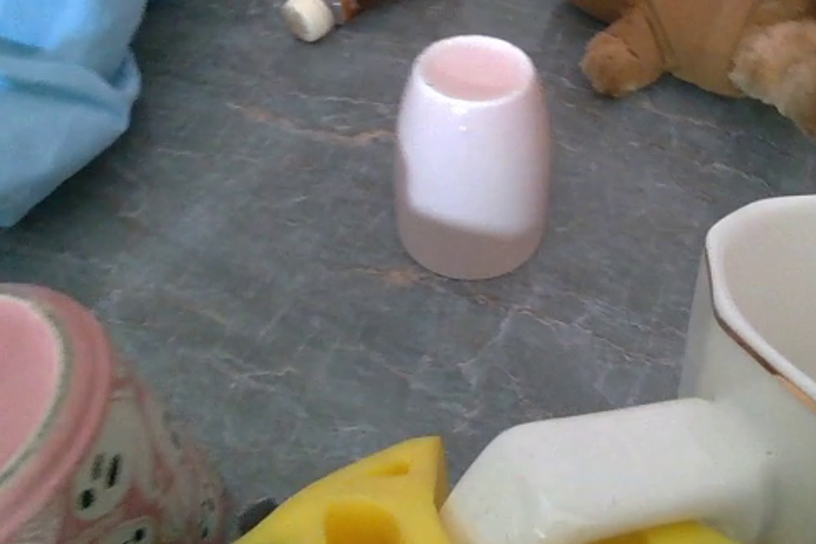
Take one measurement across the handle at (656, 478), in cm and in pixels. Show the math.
True size ≈ 3.7 cm
Edge pixels: (453, 537), (767, 446)
Apparent size = √((767 - 453)² + (537 - 446)²) = 327 px
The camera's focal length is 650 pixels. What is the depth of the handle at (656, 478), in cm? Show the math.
Depth = focal length · true size / apparent size = 650 · 3.7 / 327 = 7.4 cm
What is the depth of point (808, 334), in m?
0.12
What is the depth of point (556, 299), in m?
0.33
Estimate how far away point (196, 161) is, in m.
0.39
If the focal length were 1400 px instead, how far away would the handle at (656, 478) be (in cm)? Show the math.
Depth = focal length · true size / apparent size = 1400 · 3.7 / 327 = 15.8 cm
